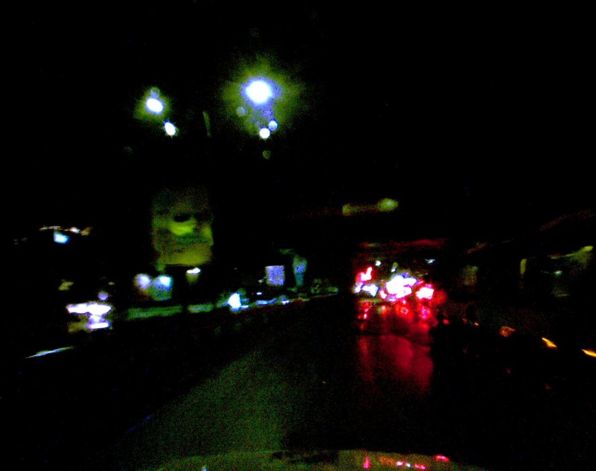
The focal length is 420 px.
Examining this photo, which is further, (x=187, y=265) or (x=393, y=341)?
(x=187, y=265)

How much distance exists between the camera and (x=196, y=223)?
15.8 m

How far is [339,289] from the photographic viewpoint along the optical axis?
52.5 metres

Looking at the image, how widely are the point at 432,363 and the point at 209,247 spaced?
9.42 metres

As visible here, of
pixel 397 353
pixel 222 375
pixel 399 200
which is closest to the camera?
pixel 222 375

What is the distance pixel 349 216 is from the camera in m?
31.6

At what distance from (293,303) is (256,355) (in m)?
19.3

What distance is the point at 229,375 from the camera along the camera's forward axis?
25.0ft

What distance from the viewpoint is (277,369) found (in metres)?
8.25

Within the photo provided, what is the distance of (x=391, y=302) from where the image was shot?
1505 inches

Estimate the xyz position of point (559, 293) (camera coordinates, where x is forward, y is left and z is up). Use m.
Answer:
(8.41, -5.28, -1.16)

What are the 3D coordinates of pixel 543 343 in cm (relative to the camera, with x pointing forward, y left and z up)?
(871, -521, -224)

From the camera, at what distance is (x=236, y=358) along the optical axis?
9.54 m

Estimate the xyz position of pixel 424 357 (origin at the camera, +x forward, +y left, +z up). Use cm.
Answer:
(970, -301, -283)

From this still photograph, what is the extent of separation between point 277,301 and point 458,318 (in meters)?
15.8

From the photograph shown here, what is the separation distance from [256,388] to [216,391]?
2.13 feet

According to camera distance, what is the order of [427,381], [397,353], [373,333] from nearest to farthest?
[427,381], [397,353], [373,333]

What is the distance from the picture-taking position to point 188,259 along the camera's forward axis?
51.5ft

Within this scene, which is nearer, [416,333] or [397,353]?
[397,353]

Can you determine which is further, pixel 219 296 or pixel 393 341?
pixel 219 296

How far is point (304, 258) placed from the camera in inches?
1165

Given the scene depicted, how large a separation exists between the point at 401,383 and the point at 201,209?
1090cm

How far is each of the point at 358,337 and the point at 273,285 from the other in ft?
53.9
